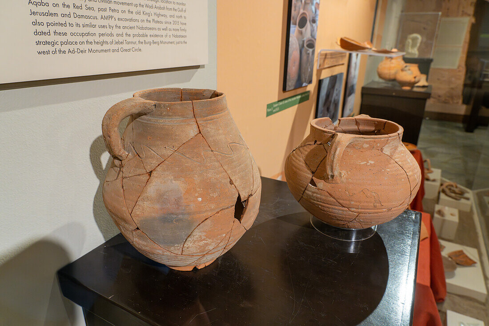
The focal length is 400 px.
Give me the depth of the white pedestal block seen at (466, 274). Answer in centimeters. Number only.
136.2
Give the depth of the brown ceramic jug seen at (180, 176) relative to the camera. Answer in centimeters. Number only.
54.4
Tell me which of the framed photograph on wall seen at (329, 97) and the clear acrylic stand seen at (342, 231) sits nearer to the lens.
clear acrylic stand
Given 80 centimetres, is the spot at pixel (21, 195) nearer the camera than that?
yes
